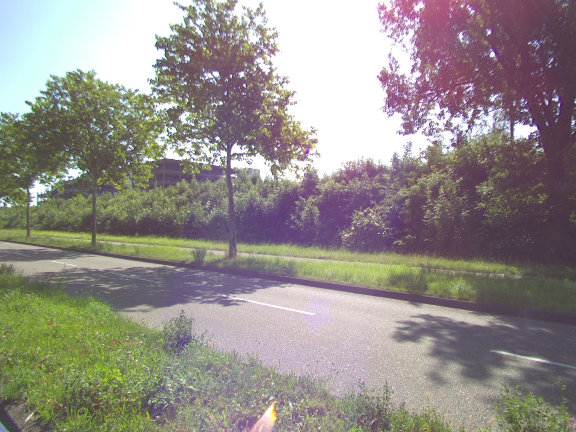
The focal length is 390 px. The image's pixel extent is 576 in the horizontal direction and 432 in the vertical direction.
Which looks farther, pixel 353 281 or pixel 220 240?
pixel 220 240

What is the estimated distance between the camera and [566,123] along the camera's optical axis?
17543mm

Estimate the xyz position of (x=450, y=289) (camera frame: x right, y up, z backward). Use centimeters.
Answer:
(372, -164, -893)

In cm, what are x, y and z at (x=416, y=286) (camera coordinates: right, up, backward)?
(311, -165, -948)

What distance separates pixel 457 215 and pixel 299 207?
13.2 meters

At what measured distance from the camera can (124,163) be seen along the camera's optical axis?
23755 millimetres

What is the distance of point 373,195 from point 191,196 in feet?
81.6

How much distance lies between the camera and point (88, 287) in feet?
33.2

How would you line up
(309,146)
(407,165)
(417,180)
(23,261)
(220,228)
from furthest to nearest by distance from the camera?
(220,228), (407,165), (417,180), (23,261), (309,146)

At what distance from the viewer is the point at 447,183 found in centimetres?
2423

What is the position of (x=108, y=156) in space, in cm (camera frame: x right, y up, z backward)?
(-1072, 347, -2353)

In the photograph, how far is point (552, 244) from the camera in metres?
17.8

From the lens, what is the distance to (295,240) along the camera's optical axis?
28563 millimetres

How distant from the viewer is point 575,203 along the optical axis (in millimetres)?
16091

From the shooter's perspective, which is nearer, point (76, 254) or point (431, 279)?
point (431, 279)

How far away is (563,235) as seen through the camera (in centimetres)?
1763

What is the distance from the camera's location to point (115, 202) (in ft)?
194

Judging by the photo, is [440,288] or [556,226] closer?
[440,288]

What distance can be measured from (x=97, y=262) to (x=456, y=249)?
17.4 meters

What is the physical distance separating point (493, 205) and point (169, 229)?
1241 inches

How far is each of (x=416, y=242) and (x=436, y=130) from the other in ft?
20.5

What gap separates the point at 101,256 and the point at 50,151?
334 inches

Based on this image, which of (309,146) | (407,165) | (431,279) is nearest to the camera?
(431,279)
